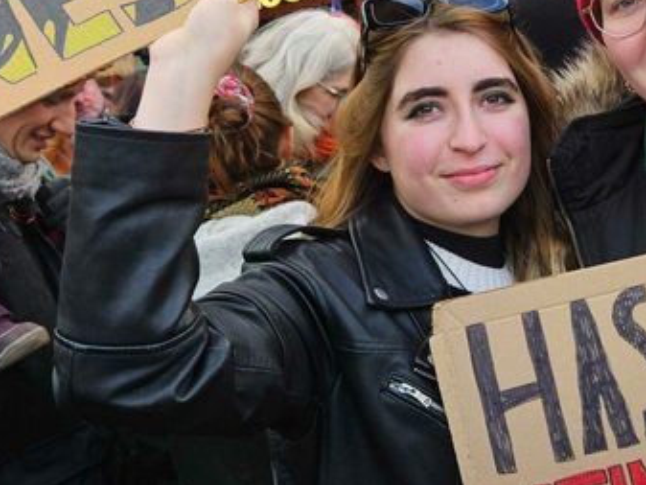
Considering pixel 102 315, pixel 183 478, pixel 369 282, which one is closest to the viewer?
pixel 102 315

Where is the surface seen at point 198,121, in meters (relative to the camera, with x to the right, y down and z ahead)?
(-0.15, -0.15, 1.54)

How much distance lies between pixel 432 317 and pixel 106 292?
1.43 feet

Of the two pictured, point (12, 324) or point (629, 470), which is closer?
point (629, 470)

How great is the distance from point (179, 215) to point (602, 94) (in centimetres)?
79

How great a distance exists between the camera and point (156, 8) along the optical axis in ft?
5.59

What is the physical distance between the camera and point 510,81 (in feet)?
6.10

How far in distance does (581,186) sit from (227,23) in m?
0.60

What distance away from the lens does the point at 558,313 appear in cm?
150

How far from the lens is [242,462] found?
2.68 m

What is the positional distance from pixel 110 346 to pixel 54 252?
1.77m

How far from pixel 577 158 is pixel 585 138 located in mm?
35

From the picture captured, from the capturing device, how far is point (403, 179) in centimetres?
183

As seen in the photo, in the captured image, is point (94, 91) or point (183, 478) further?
point (94, 91)

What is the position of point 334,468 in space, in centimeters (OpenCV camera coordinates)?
(2, 31, 172)

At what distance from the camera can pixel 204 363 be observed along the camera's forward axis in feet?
4.93

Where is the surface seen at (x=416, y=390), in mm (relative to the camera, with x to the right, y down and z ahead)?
(133, 206, 1689)

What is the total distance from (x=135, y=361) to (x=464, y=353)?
1.30 ft

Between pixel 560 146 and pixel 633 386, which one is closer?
pixel 633 386

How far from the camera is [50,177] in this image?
10.8ft

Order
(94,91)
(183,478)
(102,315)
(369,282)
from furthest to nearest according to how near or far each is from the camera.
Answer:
(94,91) → (183,478) → (369,282) → (102,315)

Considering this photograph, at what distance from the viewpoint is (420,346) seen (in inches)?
67.6

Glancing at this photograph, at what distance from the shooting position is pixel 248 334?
1.62 m
